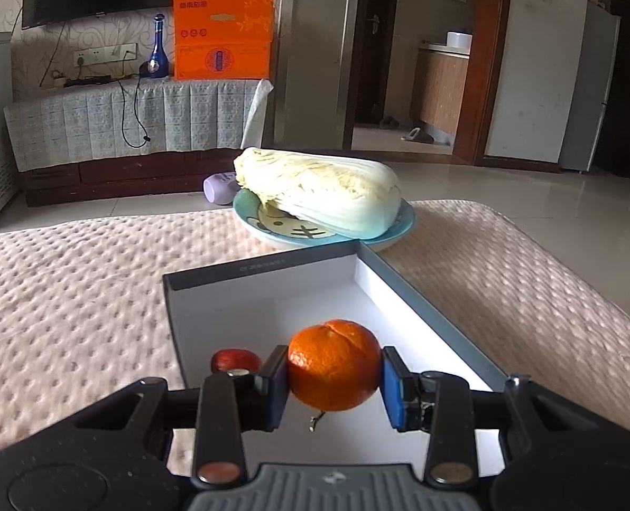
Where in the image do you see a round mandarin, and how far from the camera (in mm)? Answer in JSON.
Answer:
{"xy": [334, 370], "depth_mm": 128}

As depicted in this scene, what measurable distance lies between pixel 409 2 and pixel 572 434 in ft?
12.303

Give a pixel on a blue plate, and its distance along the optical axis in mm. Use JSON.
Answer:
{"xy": [405, 227], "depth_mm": 419}

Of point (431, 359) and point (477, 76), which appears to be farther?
point (477, 76)

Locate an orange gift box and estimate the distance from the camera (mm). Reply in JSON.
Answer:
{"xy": [224, 36], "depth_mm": 1410}

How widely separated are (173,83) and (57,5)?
2.932ft

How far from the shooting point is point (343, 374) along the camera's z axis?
127mm

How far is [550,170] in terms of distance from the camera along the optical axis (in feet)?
9.028

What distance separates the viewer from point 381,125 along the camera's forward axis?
334.0cm

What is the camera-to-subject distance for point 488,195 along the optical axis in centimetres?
213.0

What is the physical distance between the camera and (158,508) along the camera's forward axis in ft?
0.162

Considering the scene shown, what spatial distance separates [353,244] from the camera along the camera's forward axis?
0.352 m

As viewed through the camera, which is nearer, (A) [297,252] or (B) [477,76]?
(A) [297,252]

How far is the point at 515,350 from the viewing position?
29.6 centimetres

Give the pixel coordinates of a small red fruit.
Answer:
(234,360)

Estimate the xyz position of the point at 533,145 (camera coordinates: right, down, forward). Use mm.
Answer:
(1644, -849, 2588)

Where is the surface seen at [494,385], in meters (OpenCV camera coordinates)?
(0.112, 0.082, 0.221)

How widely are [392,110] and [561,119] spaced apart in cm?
152.6

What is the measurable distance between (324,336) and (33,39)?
2.310 m

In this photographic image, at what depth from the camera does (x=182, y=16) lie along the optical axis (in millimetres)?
1321

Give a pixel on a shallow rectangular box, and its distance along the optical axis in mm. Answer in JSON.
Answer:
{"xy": [258, 302], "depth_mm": 325}

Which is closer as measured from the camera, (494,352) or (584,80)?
(494,352)
